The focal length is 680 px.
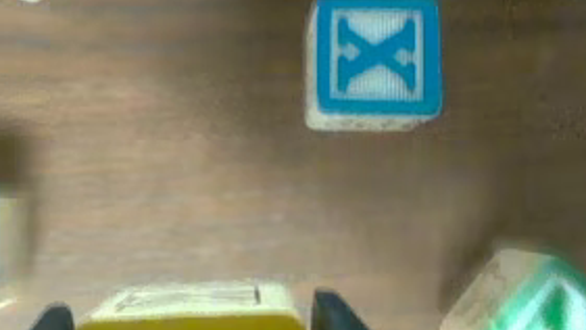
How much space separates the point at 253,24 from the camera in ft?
0.665

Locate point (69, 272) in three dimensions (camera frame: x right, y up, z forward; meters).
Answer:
(-0.066, -0.032, 0.194)

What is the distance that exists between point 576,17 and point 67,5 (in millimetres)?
151

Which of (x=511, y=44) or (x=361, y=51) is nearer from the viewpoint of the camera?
(x=361, y=51)

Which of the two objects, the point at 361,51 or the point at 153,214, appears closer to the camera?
the point at 361,51

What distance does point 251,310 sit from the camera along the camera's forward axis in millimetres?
88

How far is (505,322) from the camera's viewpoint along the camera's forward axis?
0.561 feet

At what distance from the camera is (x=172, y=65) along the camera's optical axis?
200mm

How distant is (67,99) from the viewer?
0.197 meters

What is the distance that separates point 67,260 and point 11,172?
3.2cm

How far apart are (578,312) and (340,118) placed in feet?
0.230

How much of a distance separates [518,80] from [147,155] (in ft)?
0.360

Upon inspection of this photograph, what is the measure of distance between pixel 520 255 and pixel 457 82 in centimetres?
5.2

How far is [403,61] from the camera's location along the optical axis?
17.3cm

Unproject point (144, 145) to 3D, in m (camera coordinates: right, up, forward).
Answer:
(-0.044, 0.006, 0.198)

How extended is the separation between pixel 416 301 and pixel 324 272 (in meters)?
0.026

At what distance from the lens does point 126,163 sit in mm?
197

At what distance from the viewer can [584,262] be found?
8.06 inches

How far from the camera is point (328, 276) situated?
0.199 metres

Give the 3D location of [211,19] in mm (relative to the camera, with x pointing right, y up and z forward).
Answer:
(-25, 44, 202)
